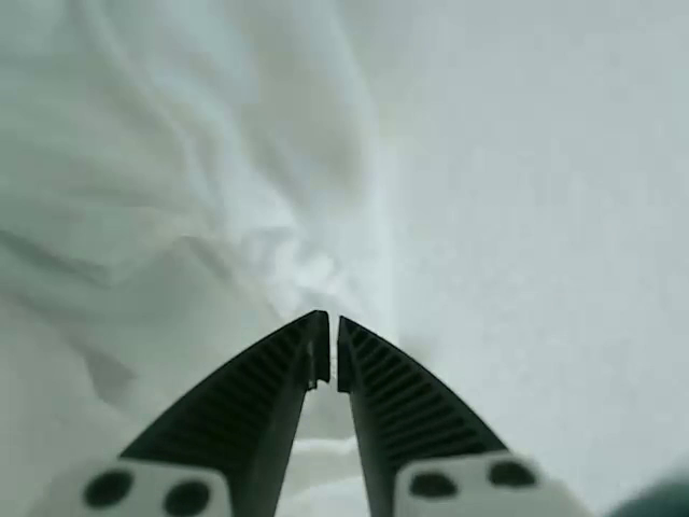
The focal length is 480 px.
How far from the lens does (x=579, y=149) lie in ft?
0.49

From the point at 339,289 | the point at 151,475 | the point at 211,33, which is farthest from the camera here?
the point at 339,289

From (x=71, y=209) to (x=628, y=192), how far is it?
0.582 feet

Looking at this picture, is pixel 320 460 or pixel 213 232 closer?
pixel 213 232

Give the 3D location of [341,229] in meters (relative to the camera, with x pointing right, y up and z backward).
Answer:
(-0.005, 0.009, -0.158)

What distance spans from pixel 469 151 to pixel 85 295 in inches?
5.37

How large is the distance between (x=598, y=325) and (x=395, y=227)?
0.269 feet

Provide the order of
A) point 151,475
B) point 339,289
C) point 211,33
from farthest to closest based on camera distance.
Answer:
point 339,289 > point 211,33 > point 151,475

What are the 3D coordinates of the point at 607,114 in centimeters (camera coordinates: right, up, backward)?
(7.6, 4.3, -14.7)

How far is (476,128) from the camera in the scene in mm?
148

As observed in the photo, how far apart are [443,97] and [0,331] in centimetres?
16.7

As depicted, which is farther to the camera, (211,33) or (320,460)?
(320,460)

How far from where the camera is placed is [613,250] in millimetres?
163

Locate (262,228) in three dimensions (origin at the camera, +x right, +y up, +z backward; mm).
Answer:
(-30, 10, -157)

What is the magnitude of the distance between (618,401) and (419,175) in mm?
118

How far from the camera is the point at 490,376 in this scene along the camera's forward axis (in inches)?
7.07

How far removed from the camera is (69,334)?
17.3 centimetres

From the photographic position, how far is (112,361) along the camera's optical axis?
7.03 inches

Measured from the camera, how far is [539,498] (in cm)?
7.1

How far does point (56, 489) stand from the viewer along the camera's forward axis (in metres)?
0.07

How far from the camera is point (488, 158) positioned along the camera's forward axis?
151 millimetres

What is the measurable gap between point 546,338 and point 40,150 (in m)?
0.18
